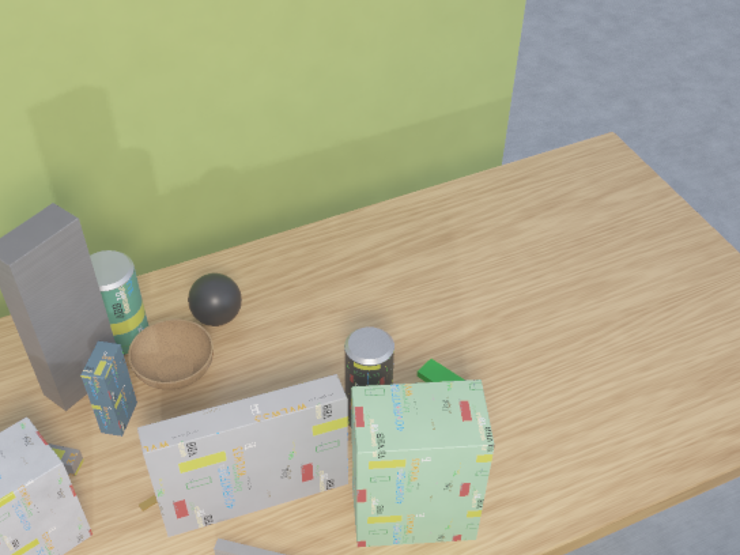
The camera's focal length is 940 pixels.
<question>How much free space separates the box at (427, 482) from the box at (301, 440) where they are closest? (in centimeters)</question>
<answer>0.4 centimetres</answer>
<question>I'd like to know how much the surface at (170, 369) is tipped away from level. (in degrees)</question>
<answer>0 deg</answer>
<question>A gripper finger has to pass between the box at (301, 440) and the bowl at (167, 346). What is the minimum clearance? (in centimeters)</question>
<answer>13.9 centimetres</answer>
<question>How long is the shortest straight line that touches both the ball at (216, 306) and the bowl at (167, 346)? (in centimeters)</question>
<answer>1.4 centimetres</answer>
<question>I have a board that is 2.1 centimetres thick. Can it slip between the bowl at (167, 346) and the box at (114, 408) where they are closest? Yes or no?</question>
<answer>no</answer>
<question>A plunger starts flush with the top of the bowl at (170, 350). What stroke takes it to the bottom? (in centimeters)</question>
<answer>3.5 centimetres</answer>
